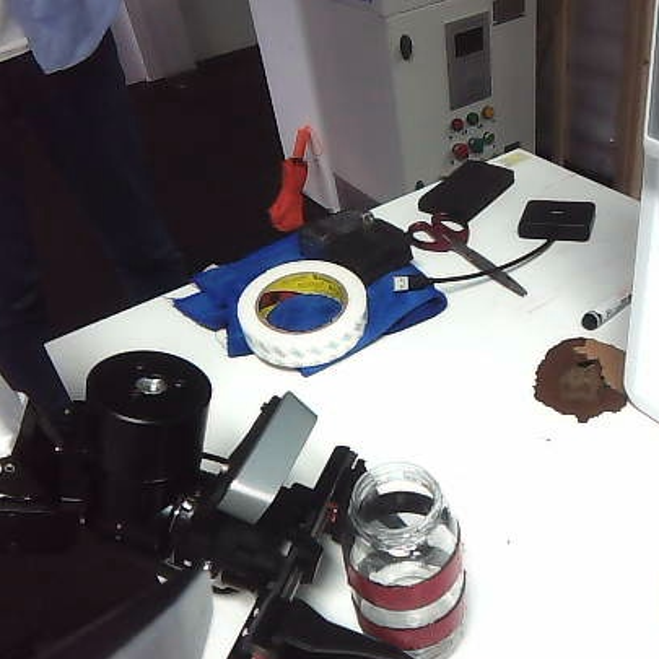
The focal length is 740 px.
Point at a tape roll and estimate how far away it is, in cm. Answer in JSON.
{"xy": [279, 347], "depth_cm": 64.8}
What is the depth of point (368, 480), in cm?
38.4
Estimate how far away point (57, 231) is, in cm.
261.1
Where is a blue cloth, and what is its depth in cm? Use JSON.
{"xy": [394, 311], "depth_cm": 69.0}
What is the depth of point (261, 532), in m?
0.405
